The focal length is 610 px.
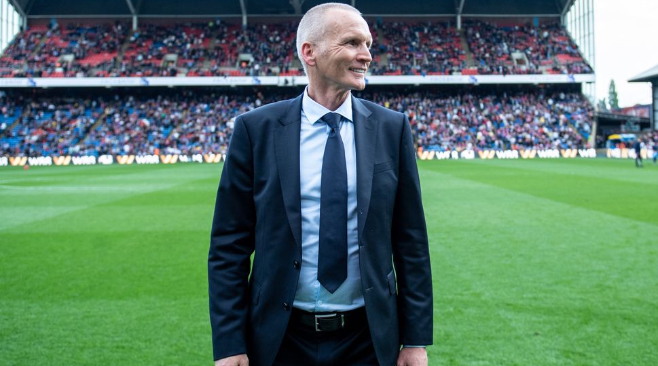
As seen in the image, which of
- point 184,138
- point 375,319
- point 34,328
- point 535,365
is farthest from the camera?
point 184,138

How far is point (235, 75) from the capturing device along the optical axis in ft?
163

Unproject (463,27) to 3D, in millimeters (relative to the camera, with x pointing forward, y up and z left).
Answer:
(55745, 14300, -12371)

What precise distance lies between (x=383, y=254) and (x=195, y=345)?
3426mm

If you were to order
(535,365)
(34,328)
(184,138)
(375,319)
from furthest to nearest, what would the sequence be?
(184,138), (34,328), (535,365), (375,319)

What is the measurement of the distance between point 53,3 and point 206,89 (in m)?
16.6

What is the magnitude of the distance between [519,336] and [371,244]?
11.6 ft

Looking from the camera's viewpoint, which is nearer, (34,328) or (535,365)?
(535,365)

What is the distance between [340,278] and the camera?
235 centimetres

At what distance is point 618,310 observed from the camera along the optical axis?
19.9ft

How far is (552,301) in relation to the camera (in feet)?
21.2

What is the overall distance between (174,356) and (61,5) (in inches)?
2291

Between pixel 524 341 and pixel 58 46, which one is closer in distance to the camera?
pixel 524 341

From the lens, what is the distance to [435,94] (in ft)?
173

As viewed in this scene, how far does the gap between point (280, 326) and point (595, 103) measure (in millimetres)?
55363

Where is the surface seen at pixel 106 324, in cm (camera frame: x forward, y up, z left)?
(596, -137, 216)

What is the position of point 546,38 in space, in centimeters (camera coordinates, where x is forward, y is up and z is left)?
(5449, 1304, -1960)

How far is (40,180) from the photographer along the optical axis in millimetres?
26798

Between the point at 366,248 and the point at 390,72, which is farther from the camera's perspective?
the point at 390,72

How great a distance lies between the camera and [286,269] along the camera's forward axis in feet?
7.72

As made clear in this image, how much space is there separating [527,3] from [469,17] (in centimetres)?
555

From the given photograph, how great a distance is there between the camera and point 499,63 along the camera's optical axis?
51.8 m

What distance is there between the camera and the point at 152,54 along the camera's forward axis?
52519 mm
